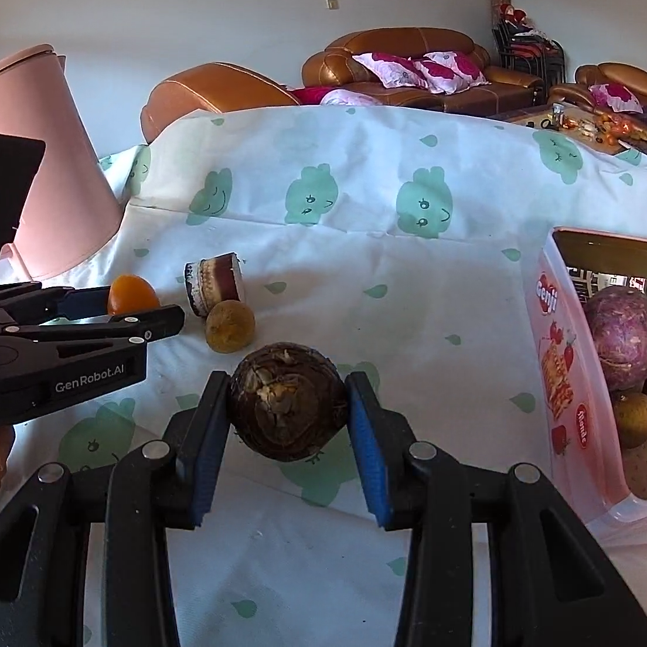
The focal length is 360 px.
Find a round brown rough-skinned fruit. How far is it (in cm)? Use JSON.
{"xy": [289, 404], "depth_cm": 9.8}
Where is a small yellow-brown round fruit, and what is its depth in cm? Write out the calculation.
Position in the image: (230, 323)
Opposite edges: (230, 300), (230, 353)
Size in the image = 353 − 300 = 53 px
Physical size ≈ 2.7 cm
Depth = focal length × physical size / size in the image = 360 × 2.7 / 53 = 18.3 cm
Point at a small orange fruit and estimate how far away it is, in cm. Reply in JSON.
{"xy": [129, 293], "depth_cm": 19.9}
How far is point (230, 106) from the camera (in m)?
1.051
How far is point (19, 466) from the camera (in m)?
0.140
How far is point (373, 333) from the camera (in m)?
0.184
